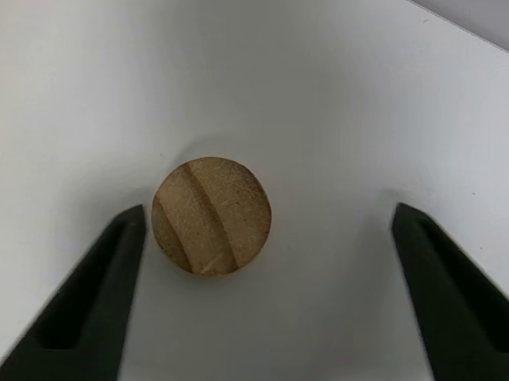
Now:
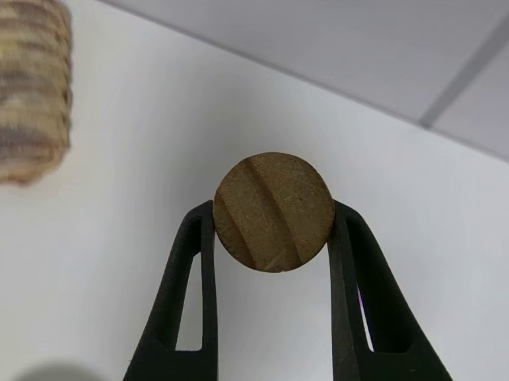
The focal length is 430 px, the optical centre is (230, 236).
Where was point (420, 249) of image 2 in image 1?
out of view
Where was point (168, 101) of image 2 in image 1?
[198, 81]
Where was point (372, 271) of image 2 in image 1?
on the gripper
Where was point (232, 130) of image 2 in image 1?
[343, 171]
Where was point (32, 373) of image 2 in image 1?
out of view
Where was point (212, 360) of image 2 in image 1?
on the gripper
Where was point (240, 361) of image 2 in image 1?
out of view
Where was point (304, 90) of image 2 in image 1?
out of view
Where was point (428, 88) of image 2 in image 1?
out of view
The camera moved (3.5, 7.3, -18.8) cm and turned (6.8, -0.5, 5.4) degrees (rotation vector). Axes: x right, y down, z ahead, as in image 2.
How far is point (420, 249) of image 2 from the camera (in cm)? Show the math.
Match in image 1: out of view, so can't triangulate
Depth ≈ 30.2 cm
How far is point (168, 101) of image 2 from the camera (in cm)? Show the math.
Match in image 1: (198, 81)
Lens distortion: small
With the camera's turn undone = (198, 81) rotated by (-6.8, 0.5, -5.4) degrees = (191, 140)
Disparity in y = 140 - 101 = 39 px
Pixels from centre = 140 - 236 = -96 px
Depth = (focal length × move down - pixels from centre × move ahead) / disparity = (430 × 7.3 - (-96) × (-18.8)) / 39 = (3139 - 1804.8) / 39 = 1334.2 / 39 = 34.2 cm
